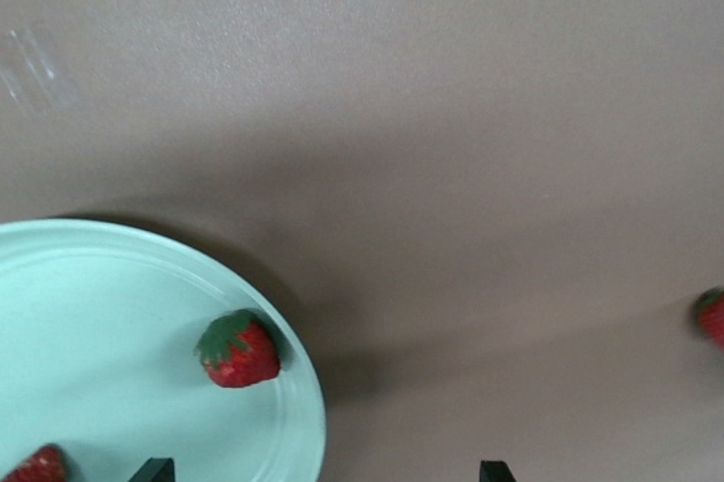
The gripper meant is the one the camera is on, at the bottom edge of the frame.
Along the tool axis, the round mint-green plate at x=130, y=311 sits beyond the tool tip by 7 cm.
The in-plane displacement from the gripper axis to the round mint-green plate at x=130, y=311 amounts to 9 cm to the left and 4 cm up.
